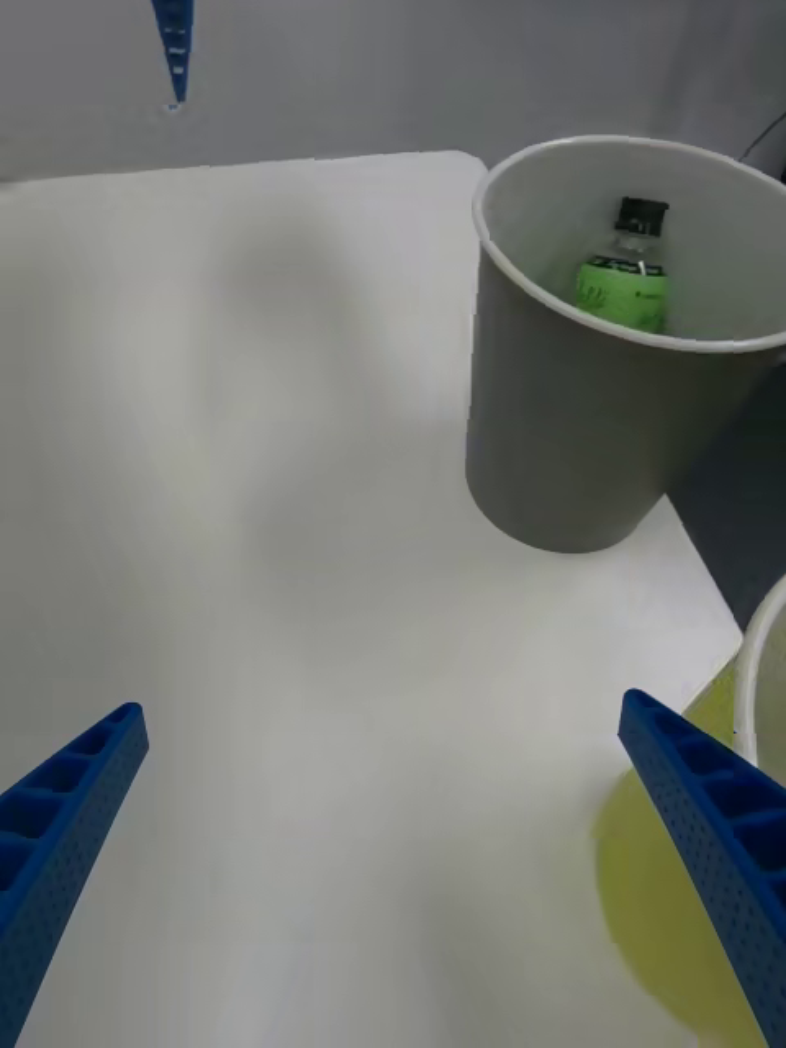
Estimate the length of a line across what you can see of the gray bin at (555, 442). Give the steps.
Physical size ≈ 27.9 cm
Opposite edges: (621, 539), (633, 138)
Size in the image = sqrt((633 - 621)^2 + (539 - 138)^2) = 401 px
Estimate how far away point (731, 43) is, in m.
1.664
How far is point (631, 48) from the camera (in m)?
1.613
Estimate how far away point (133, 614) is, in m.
0.463
